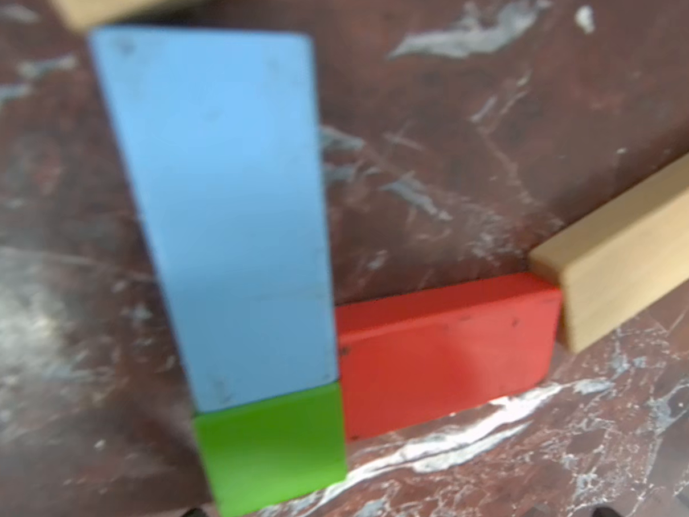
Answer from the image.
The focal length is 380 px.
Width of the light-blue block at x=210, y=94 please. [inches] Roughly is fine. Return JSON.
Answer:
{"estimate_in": 1}
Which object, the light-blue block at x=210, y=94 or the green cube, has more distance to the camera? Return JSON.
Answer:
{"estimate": "green cube"}
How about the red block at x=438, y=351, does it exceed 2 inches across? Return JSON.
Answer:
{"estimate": false}
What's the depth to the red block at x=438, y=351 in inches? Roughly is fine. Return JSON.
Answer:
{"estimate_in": 4}
